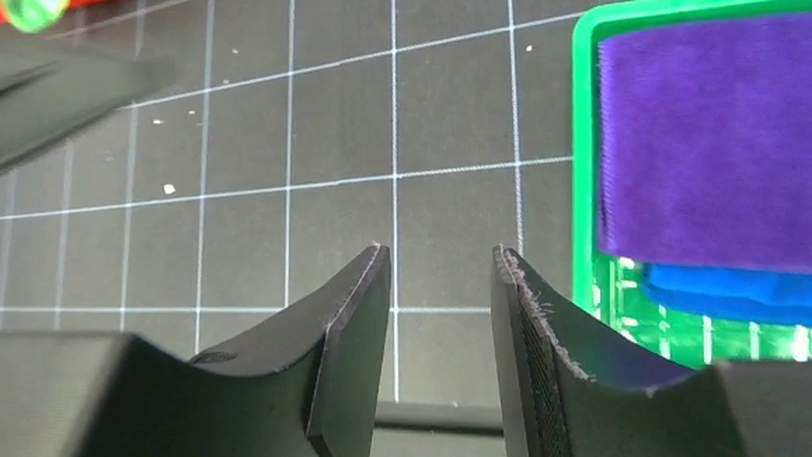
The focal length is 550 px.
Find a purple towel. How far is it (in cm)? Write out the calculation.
Pixel: (749, 126)
Edge pixels: (746, 18), (746, 268)
Span in the image = 268 - 18 = 250 px
True span ≈ 14.3 cm
Depth = focal length × true span / span in the image = 550 × 14.3 / 250 = 31.5 cm
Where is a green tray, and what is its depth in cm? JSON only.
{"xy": [690, 339], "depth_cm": 35.3}
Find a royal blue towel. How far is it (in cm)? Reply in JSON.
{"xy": [718, 293], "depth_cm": 32.5}
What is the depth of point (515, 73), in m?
0.425
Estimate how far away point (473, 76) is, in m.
0.438
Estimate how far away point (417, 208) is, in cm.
44.3
